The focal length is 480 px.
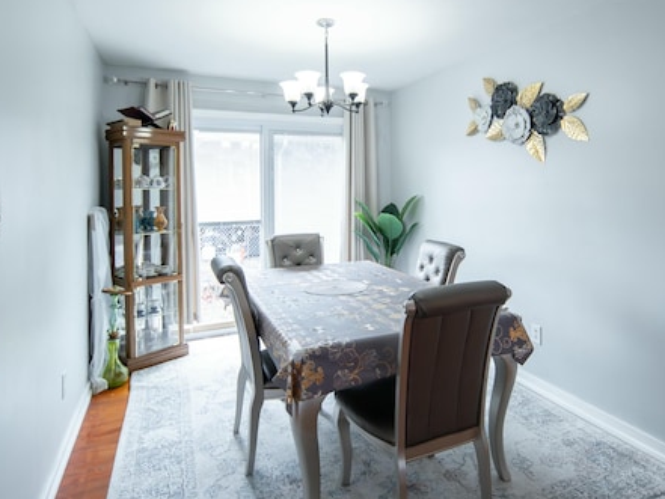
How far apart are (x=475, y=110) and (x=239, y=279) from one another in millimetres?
2354

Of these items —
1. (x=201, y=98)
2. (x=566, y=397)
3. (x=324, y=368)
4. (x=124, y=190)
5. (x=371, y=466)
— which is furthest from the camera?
(x=201, y=98)

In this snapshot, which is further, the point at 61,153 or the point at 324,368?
the point at 61,153

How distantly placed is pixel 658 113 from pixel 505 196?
1221 mm

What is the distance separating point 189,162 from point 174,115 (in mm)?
402

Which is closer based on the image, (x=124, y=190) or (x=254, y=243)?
(x=124, y=190)

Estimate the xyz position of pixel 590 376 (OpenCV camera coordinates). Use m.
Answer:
(1.52, 0.75, 2.69)

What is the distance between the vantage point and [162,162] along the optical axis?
3.96 meters

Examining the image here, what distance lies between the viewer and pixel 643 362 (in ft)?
7.71

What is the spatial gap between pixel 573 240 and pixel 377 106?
278 centimetres

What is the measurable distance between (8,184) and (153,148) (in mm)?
2195

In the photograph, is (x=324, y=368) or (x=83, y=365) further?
(x=83, y=365)

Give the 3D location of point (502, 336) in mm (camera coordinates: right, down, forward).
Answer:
(713, 364, 1948)

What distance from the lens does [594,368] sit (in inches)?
105

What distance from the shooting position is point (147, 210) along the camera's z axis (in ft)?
12.9

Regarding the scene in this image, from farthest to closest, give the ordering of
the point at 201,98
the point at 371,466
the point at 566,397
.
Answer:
the point at 201,98, the point at 566,397, the point at 371,466

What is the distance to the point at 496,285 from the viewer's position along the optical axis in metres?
1.66

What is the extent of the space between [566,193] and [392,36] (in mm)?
1555

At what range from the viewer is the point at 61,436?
8.39ft

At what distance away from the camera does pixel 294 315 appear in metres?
2.17

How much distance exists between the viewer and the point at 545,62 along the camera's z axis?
2864 mm

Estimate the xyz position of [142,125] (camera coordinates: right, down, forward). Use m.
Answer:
(-1.40, -0.93, 3.78)

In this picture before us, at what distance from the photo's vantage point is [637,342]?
238cm
